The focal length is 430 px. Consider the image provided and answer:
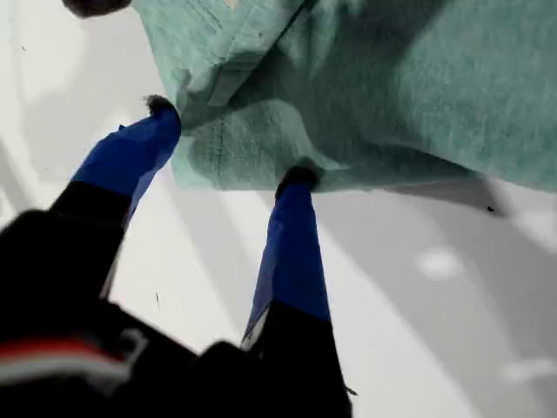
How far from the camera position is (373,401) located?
0.17 metres

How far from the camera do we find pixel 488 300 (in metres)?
0.13

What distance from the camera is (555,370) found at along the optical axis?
0.12 m

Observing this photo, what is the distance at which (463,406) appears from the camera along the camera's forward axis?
15.1 centimetres

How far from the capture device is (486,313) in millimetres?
129
